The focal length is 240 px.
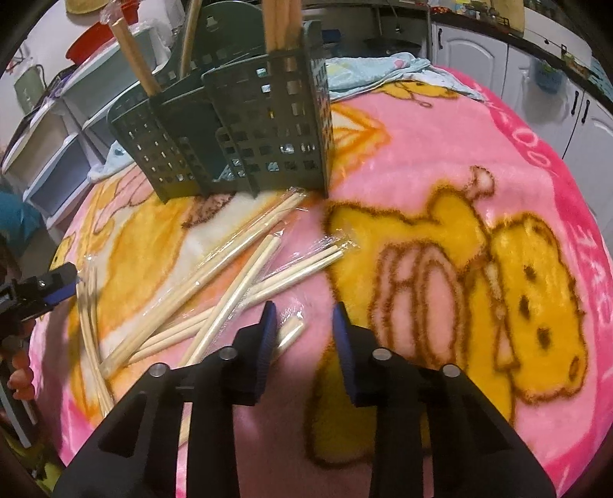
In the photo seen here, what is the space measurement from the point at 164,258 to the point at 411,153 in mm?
227

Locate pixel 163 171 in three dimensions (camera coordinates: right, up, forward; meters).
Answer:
(-0.128, 0.072, 0.176)

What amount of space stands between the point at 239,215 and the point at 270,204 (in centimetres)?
2.5

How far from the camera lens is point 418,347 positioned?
0.103m

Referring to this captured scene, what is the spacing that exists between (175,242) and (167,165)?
68mm

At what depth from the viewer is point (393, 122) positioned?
0.212 m

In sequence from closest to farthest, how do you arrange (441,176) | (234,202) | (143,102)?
1. (143,102)
2. (441,176)
3. (234,202)

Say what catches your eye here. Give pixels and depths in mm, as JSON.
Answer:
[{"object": "pink cartoon blanket", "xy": [421, 184], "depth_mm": 154}, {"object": "dark green perforated utensil holder", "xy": [238, 134], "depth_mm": 136}, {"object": "light blue towel", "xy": [383, 72], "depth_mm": 279}]

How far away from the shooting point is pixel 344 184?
0.558ft

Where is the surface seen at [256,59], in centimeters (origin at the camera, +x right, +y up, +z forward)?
(-2.4, 9.9, 8.9)

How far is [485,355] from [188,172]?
0.811 feet

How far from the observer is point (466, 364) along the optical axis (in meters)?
0.090

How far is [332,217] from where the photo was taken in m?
0.155

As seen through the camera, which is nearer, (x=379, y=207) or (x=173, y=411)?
(x=173, y=411)

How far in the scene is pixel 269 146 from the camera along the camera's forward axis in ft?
0.469

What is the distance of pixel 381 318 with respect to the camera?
4.53 inches

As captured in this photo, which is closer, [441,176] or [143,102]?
[143,102]

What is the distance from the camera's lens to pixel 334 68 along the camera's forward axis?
11.14 inches
